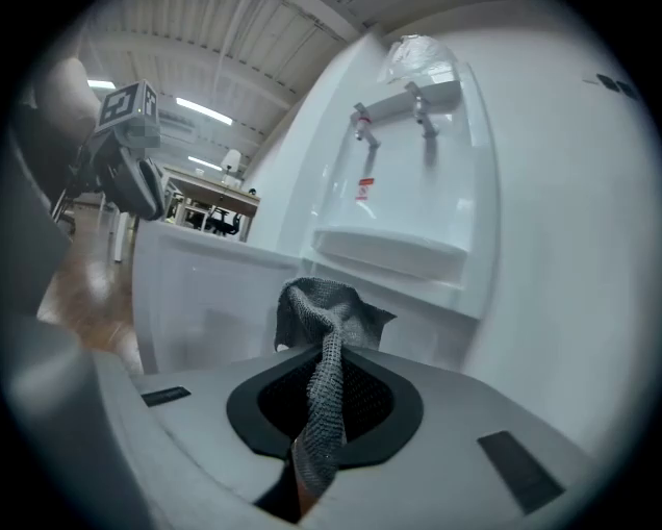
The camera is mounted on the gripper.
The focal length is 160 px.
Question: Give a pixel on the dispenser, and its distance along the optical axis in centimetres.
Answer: (414, 186), 20cm

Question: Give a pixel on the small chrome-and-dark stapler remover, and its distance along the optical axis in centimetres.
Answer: No small chrome-and-dark stapler remover in view, so I can't say.

